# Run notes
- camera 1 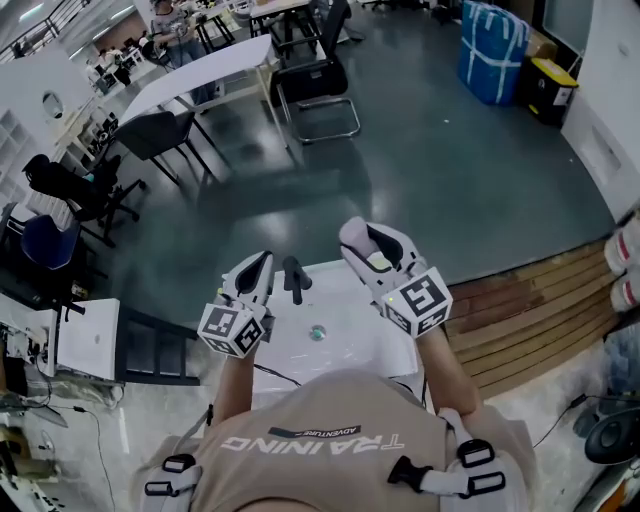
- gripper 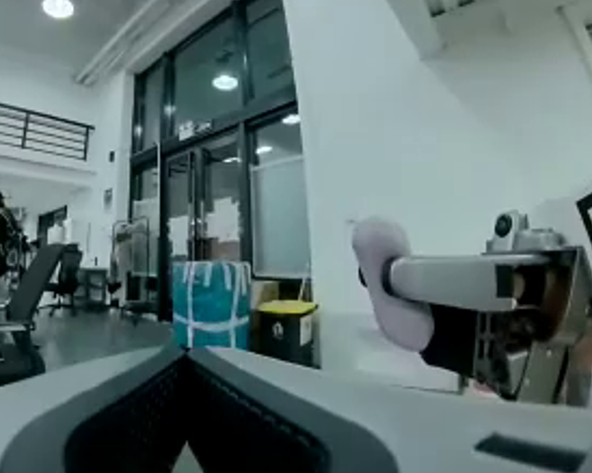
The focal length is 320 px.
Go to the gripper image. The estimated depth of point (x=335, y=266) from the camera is two hundred eighty-three centimetres.
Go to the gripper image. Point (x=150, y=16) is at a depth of four hundred six centimetres.
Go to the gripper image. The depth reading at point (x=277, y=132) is three hundred sixty-one centimetres.
